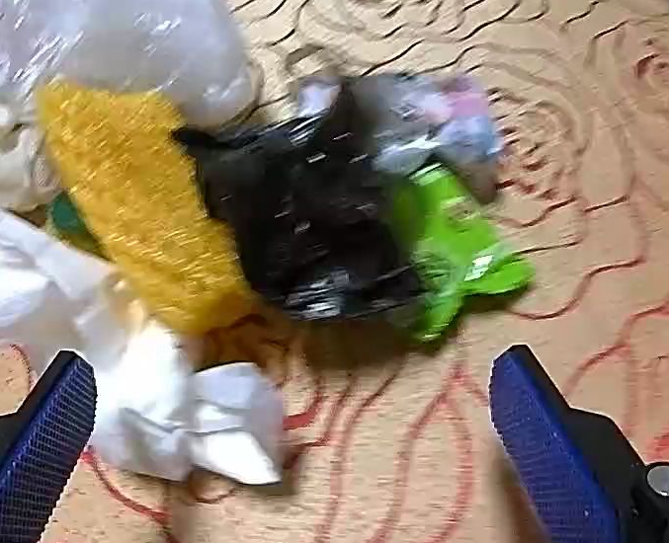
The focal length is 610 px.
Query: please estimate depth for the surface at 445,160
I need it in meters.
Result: About 0.187 meters.
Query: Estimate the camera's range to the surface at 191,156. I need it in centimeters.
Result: About 14.6 centimeters.
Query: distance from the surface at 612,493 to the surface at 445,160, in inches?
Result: About 5.1 inches.
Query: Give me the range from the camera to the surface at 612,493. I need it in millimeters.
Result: About 77 millimeters.
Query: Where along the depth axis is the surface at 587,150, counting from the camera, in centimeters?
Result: About 21.7 centimeters.
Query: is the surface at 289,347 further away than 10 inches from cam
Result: No.
